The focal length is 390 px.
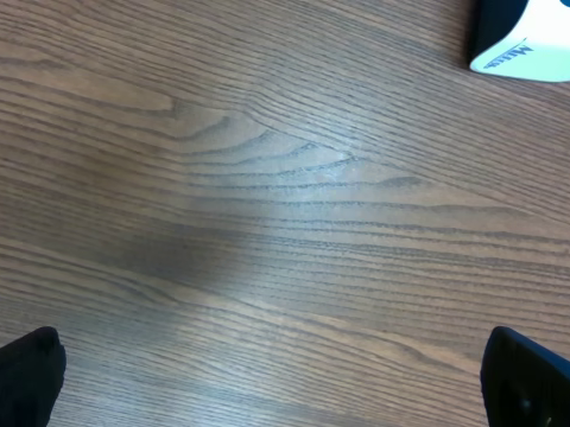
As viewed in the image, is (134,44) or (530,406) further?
(134,44)

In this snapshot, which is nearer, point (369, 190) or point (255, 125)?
point (255, 125)

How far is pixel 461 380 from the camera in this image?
0.320 meters

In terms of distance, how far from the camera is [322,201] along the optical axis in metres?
0.281

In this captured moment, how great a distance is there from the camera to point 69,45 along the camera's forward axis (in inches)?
9.34

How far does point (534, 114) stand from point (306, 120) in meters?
0.176

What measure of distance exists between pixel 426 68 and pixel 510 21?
0.181 feet

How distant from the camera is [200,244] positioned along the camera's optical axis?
268 millimetres

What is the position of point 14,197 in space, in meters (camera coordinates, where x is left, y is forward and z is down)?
(0.180, 0.241, -0.011)

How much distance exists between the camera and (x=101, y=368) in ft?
0.868

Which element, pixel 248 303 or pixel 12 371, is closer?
pixel 12 371

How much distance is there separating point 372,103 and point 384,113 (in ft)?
0.036

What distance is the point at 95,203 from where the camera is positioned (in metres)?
0.251

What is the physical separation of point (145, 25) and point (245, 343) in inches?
9.08

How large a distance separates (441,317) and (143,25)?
302 millimetres

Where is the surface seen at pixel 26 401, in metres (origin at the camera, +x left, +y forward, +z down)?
(0.054, 0.075, 0.039)

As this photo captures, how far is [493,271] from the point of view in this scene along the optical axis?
313 mm

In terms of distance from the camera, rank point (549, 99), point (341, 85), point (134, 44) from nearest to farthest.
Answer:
point (134, 44) → point (341, 85) → point (549, 99)

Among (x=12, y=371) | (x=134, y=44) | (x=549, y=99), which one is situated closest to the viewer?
(x=12, y=371)

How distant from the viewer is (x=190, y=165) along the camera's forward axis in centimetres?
26.0

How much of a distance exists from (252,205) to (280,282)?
0.198ft

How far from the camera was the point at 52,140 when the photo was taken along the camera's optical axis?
0.242m

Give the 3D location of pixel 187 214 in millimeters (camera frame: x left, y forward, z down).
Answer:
(68, 264, 0)
